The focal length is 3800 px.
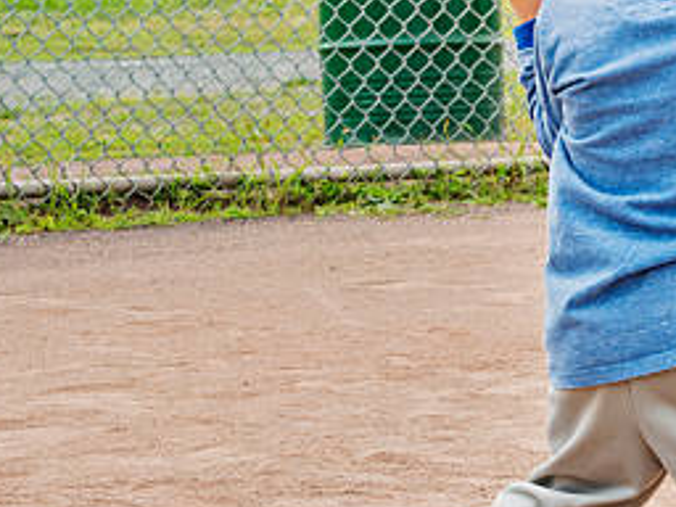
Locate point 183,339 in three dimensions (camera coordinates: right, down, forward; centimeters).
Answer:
(-38, 21, 933)

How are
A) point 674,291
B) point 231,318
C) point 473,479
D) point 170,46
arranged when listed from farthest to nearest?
point 170,46
point 231,318
point 473,479
point 674,291

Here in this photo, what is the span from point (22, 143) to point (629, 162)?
398 inches

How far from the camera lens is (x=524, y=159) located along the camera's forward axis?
13.1m

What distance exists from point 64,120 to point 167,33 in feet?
22.8

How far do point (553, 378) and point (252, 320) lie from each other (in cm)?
487

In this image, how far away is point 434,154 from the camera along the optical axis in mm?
13301

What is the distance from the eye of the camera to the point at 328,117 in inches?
542

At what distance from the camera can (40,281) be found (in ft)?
35.4

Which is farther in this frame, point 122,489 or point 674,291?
point 122,489

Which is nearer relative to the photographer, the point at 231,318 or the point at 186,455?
the point at 186,455

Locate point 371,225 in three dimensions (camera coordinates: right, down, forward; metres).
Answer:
(0.11, -0.09, 12.14)

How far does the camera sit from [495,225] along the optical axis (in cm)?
1201

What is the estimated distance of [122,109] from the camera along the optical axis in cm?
1619

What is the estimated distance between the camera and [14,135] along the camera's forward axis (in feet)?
49.0

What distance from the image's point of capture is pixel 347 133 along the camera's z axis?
13.7 metres

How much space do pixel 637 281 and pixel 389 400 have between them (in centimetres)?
343

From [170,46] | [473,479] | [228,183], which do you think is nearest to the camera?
[473,479]

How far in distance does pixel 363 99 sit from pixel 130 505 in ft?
23.0

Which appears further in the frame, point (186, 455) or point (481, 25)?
point (481, 25)

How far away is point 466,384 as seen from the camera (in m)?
8.26

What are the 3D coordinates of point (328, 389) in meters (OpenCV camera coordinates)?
(-0.02, 0.30, 8.27)

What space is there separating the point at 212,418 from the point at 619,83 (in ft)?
10.9
